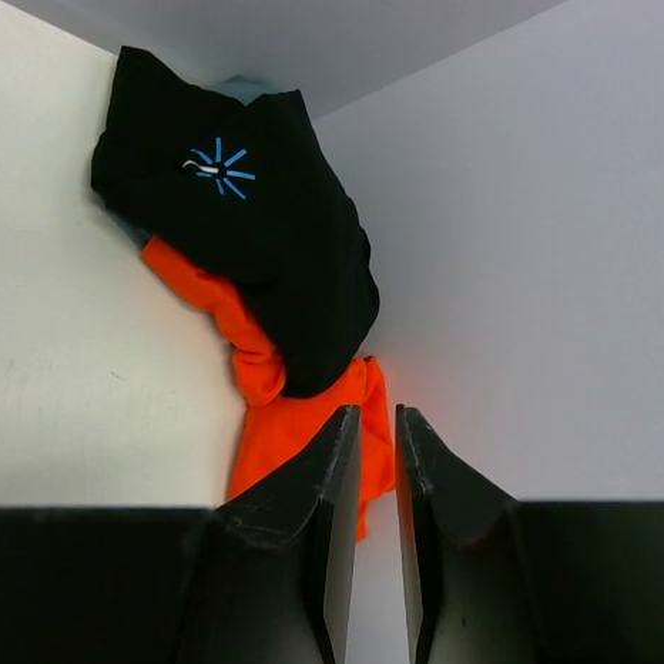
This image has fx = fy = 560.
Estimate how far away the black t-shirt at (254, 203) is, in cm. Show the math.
True size ≈ 27.7 cm
Endpoints: (118, 59), (370, 325)
Size in the image = √((370 - 118)² + (325 - 59)²) = 366 px
Depth = focal length · true size / size in the image = 560 · 27.7 / 366 = 42.4 cm
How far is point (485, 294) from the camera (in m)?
0.500
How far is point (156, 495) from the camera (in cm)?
38.5
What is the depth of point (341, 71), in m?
0.525
